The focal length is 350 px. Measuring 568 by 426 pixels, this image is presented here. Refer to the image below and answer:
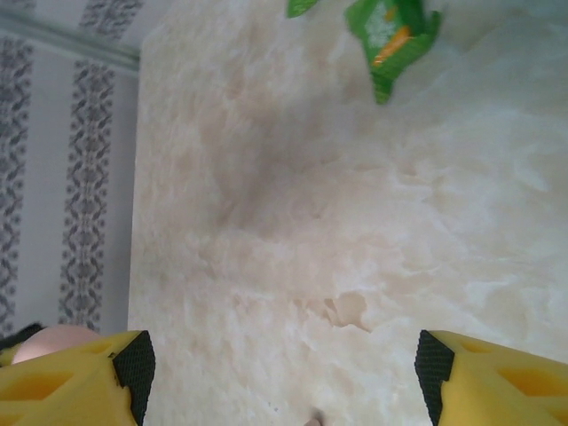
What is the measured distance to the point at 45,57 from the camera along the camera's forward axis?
0.622 meters

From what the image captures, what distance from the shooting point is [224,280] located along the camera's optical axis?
389 mm

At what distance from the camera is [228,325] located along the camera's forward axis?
37.9 cm

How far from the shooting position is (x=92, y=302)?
2.152ft

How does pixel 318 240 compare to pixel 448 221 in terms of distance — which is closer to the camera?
pixel 448 221

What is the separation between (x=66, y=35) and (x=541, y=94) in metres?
0.743

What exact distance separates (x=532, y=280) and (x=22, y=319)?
2.357ft

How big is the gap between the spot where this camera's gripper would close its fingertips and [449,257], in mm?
145

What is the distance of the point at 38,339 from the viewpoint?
0.127 m

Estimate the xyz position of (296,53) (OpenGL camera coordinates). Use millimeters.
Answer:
(12, 149, -317)

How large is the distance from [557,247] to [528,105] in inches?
2.85

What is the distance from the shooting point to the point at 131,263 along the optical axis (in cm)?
64.3

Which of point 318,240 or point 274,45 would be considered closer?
point 318,240

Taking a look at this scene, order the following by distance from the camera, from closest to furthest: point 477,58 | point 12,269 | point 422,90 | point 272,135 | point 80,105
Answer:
point 477,58, point 422,90, point 272,135, point 12,269, point 80,105

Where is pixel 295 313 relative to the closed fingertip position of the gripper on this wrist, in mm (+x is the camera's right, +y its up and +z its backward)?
(9, -48, -206)

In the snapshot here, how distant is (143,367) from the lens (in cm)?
8.8

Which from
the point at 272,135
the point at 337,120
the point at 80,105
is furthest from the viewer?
the point at 80,105

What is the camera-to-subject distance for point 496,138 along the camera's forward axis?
186mm

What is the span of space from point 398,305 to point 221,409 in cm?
26.0

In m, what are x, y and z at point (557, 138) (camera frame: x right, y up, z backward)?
(0.131, 0.038, -0.166)

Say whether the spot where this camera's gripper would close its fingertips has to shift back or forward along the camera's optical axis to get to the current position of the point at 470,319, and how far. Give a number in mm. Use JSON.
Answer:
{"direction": "forward", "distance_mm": 98}

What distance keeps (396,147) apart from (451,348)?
0.582 feet

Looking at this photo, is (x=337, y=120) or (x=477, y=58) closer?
(x=477, y=58)

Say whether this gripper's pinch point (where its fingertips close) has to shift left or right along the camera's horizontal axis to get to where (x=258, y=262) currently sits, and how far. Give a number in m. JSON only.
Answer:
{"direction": "left", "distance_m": 0.026}

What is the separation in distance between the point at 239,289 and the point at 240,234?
2.27 inches

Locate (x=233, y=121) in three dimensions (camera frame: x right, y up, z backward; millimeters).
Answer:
(-57, 108, -395)

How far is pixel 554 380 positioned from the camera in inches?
2.62
